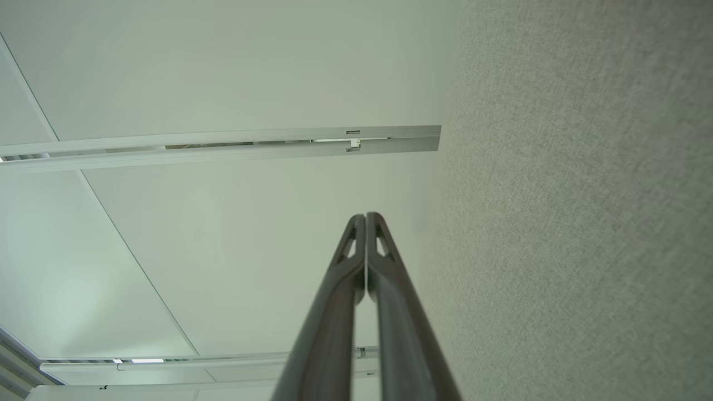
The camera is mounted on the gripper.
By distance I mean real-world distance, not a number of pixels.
distance from the point at (546, 275) to the point at (244, 289) is roughly 41.0 inches
distance from the point at (427, 18) to the point at (607, 112) is roughly 21.9 inches
distance from the point at (215, 90) to the point at (304, 116) is roughly 8.5 inches
The scene depth at the point at (244, 289) is 40.1 inches.
From the lens, the point at (427, 18) is about 22.6 inches away.
